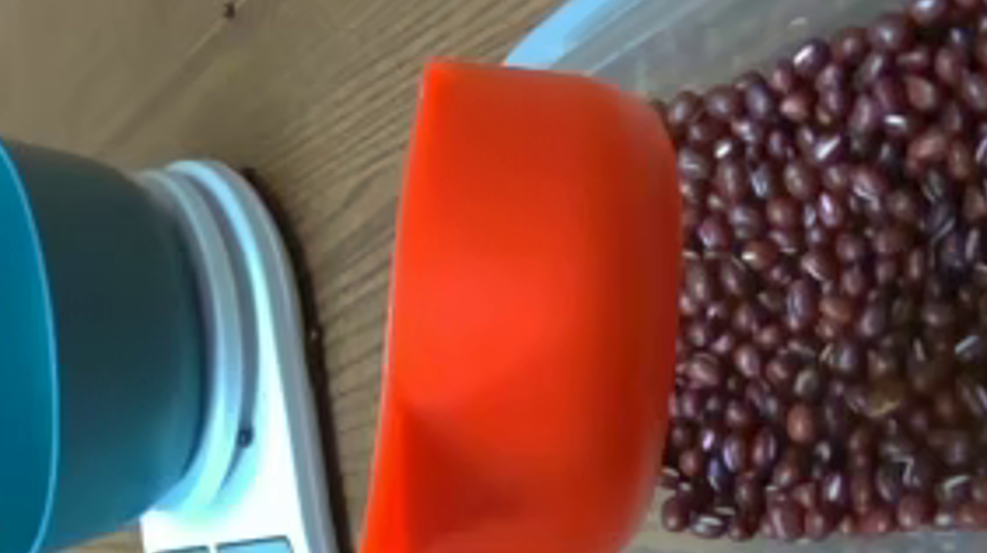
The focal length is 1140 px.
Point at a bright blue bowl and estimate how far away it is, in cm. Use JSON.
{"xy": [71, 351], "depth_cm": 37.1}
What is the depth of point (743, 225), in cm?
22.2
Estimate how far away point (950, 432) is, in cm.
19.5
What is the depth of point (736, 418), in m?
0.226
